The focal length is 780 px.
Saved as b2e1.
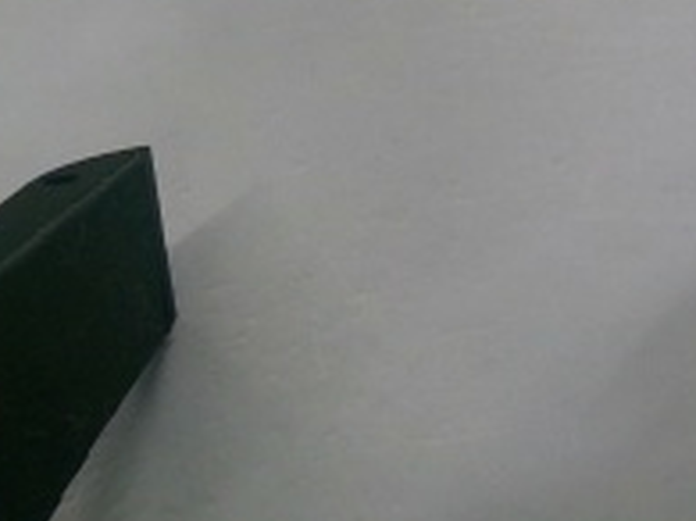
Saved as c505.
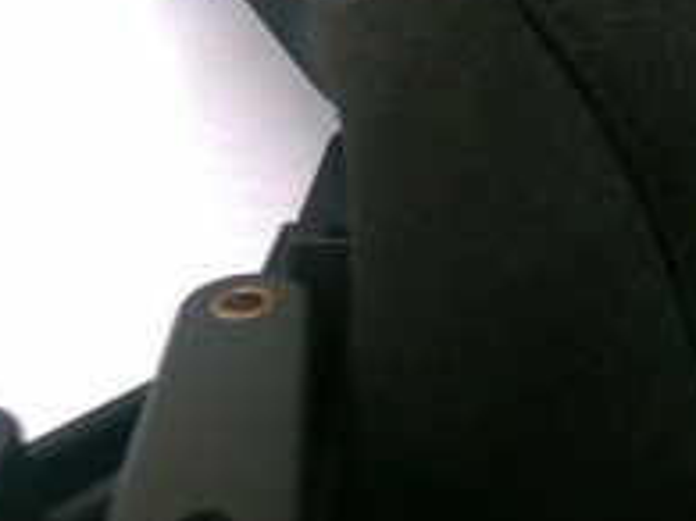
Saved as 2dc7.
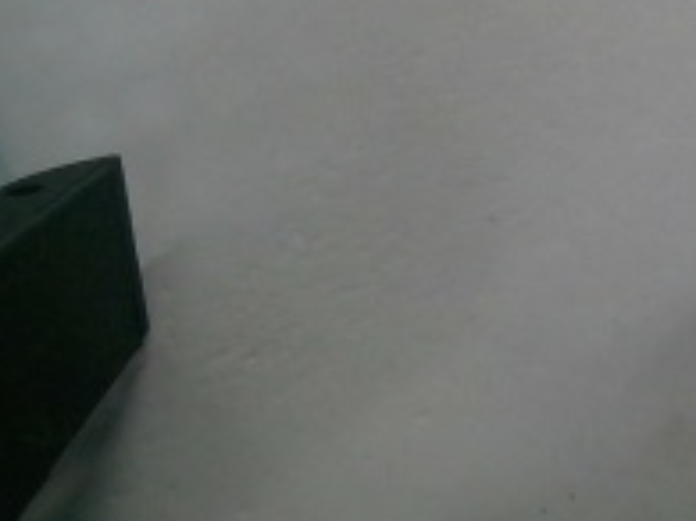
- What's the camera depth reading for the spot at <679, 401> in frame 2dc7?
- approx. 0.089 metres
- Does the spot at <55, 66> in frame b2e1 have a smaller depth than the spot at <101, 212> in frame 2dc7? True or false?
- false
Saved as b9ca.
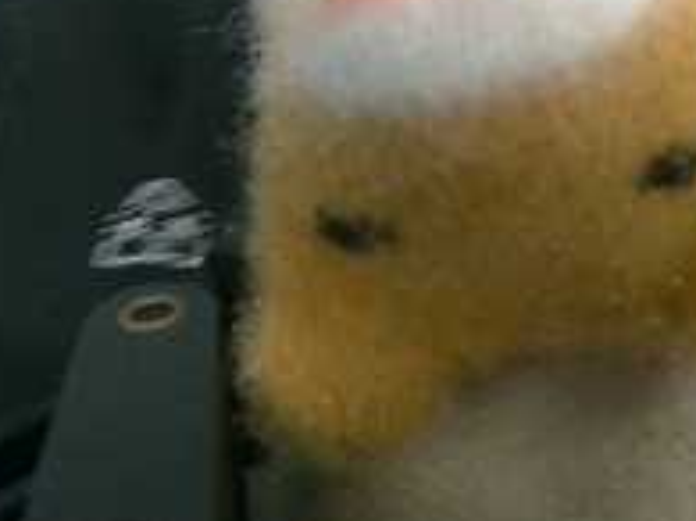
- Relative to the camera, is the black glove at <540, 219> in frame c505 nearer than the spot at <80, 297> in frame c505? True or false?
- true
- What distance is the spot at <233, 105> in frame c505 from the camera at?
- approx. 0.134 metres
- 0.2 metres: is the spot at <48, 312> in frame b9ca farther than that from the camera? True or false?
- false
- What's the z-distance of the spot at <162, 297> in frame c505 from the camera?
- approx. 0.130 metres
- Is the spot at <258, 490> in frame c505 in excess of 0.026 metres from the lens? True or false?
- true
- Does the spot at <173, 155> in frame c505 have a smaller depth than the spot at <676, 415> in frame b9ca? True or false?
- false
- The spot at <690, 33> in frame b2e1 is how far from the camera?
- approx. 0.109 metres
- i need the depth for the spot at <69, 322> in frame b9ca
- approx. 0.109 metres
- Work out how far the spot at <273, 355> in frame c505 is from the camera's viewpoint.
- approx. 0.073 metres
